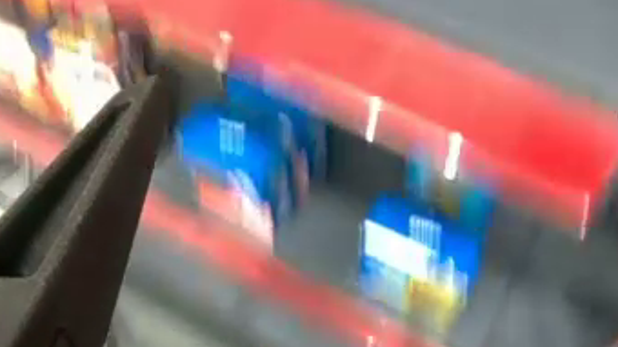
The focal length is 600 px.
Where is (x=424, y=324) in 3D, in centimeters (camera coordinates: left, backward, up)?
(-11.3, -58.1, -14.5)

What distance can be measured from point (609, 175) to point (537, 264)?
0.403m

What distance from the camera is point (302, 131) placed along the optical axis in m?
0.589

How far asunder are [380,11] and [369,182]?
16.59 inches

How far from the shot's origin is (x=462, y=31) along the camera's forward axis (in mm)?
235

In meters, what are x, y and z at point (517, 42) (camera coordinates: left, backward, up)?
(-0.084, -0.229, 0.053)

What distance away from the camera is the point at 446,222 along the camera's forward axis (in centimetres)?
49.4

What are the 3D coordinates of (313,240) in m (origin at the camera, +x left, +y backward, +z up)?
(-0.006, -0.622, -0.068)

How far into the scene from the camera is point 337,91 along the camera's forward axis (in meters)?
0.268

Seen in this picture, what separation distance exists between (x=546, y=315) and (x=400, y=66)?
1.385ft

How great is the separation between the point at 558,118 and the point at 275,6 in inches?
5.12

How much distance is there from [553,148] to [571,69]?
0.032m

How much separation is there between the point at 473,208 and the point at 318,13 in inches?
12.58

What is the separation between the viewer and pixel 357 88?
262 mm

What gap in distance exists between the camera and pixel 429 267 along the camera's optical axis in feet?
1.616

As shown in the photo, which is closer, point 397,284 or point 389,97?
point 389,97

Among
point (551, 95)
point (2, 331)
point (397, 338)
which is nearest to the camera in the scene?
point (2, 331)

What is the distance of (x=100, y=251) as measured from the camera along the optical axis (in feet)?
0.316

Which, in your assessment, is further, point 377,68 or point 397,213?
point 397,213

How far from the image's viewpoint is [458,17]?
238 millimetres

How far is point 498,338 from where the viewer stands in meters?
0.569

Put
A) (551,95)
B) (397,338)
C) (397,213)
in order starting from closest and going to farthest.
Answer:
(551,95)
(397,213)
(397,338)
